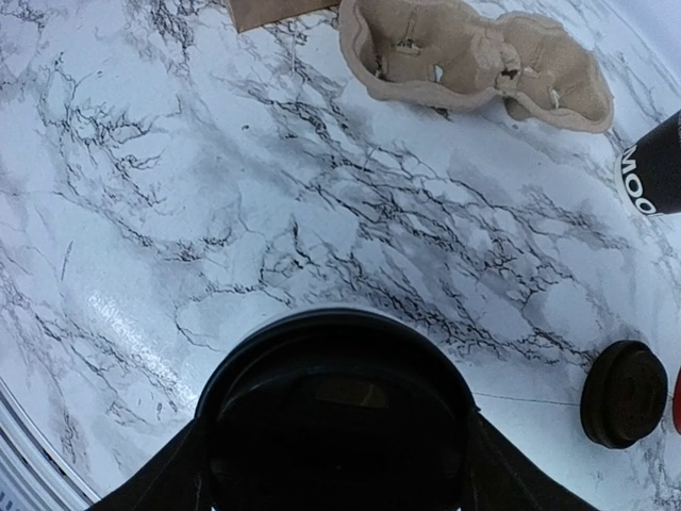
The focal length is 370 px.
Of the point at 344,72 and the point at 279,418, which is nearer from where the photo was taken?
the point at 279,418

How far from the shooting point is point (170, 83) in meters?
0.235

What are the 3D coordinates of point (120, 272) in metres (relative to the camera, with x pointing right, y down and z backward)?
(-0.140, 0.013, -0.216)

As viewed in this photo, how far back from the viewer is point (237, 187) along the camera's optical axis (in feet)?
0.748

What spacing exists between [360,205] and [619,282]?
0.226 m

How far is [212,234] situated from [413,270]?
0.129 metres

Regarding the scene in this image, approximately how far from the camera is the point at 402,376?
0.304ft

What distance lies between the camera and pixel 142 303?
0.704ft

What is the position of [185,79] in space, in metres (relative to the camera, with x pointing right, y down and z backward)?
(-0.108, -0.128, -0.236)

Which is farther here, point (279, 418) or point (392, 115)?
point (392, 115)

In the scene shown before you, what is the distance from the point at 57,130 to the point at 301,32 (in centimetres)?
20.9

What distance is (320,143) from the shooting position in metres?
0.235

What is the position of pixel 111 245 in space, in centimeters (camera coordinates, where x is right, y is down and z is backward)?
(-14.9, -0.5, -21.8)

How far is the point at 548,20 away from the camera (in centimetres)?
21.5

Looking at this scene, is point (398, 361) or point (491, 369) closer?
point (398, 361)

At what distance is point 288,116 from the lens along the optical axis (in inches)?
9.31

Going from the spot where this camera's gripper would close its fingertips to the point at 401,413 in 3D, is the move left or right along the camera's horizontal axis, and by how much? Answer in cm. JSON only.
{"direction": "right", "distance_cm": 1.8}

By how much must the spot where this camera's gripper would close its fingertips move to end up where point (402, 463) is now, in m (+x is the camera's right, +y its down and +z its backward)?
(0.018, 0.007, 0.005)

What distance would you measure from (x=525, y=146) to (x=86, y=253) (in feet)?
1.080

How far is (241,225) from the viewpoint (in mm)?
225

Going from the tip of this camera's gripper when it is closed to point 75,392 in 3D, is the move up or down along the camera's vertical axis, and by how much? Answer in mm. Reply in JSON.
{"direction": "down", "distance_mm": 47}

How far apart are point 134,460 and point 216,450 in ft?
0.577

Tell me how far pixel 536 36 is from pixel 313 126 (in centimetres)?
19.3

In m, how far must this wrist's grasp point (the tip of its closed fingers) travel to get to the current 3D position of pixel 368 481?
0.016

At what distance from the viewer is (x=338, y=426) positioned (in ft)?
0.300
